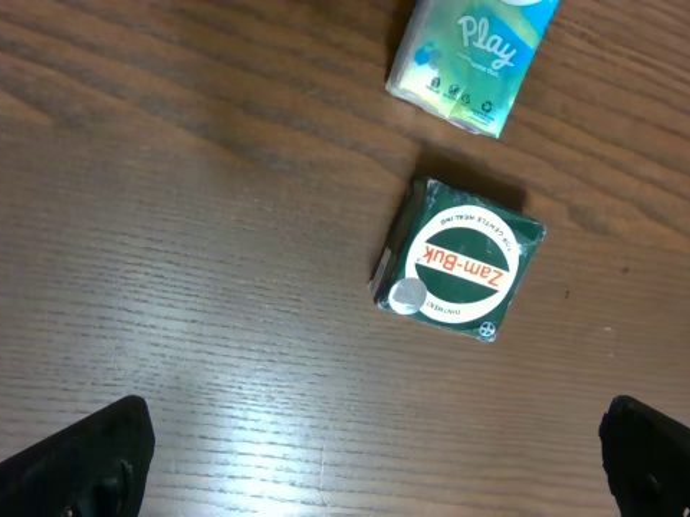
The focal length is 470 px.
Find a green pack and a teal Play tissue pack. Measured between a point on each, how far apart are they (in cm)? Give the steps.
Green pack: at (463, 243), depth ≈ 20.6 cm
Teal Play tissue pack: at (473, 38), depth ≈ 18.1 cm
Offset in the image plane ≈ 7.9 cm
Depth offset = 20.6 − 18.1 = 2.5 cm
Distance = √(offset in the image plane² + depth offset²) = √(7.9² + 2.5²) = 8.3 cm
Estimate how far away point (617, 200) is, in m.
0.252
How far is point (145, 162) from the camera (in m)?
0.194
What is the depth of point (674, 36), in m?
0.236
